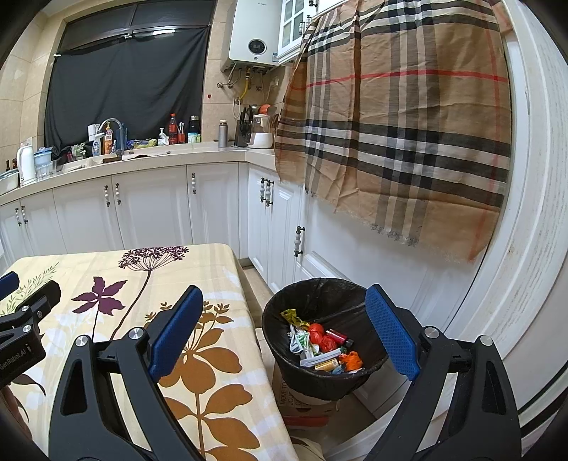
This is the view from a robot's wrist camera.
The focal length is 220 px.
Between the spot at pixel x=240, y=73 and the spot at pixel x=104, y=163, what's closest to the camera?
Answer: the spot at pixel x=104, y=163
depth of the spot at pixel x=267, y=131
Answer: 4.4 feet
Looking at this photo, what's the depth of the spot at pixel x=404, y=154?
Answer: 1.1 feet
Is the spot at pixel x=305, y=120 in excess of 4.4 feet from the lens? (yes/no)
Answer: no
